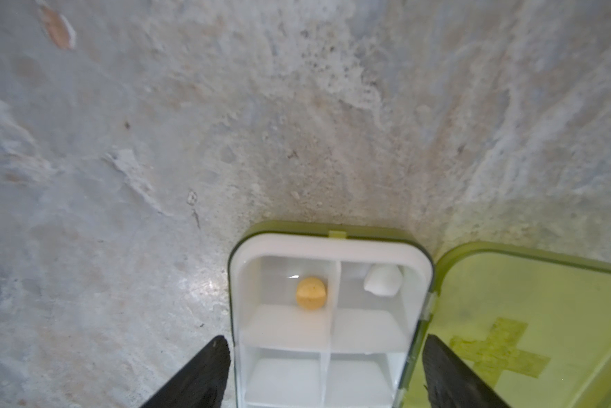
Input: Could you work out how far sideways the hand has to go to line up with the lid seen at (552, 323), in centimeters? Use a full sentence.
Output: I need to move sideways to line up with the lid seen at (552, 323), and the move is 10.0 cm right.
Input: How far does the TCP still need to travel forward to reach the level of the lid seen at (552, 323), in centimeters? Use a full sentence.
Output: Along the tool axis, the lid seen at (552, 323) sits beyond the tool tip by 0.9 cm.
